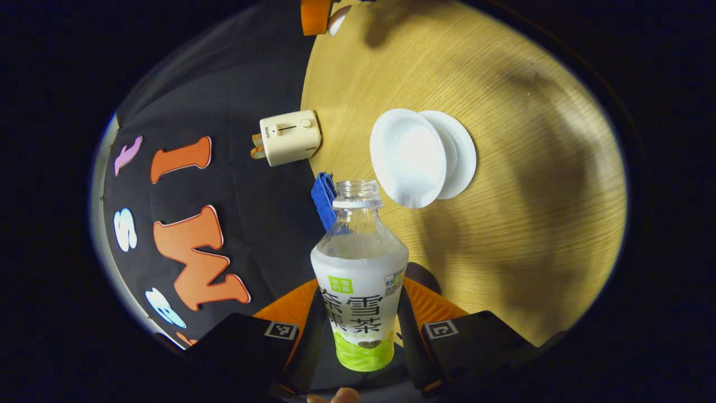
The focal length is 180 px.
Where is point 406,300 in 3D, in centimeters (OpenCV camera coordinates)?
(3.2, 7.4, 10.2)

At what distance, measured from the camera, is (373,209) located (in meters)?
0.106

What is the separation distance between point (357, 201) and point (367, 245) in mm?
29

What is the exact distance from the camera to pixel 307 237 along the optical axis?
619mm

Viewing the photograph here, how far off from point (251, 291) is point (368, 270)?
621 millimetres

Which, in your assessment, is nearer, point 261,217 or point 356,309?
point 356,309

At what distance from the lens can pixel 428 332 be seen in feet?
0.194

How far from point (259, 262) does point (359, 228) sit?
1.921ft

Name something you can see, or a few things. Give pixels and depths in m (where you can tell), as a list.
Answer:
- clear water bottle (361, 263)
- toaster (291, 137): 0.422 m
- open white teacup (409, 157)
- dark coaster (423, 276)

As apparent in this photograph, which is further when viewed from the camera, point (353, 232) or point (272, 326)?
point (353, 232)

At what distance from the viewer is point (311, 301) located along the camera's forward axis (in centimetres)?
10.0

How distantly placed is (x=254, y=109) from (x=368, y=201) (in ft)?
2.687

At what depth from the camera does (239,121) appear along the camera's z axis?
56.4cm

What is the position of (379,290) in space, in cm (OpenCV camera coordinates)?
(1.2, 5.7, 9.3)

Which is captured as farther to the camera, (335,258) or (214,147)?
(214,147)

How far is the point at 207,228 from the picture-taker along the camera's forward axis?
47.5 cm

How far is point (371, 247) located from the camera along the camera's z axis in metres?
0.098

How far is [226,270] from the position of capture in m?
0.462
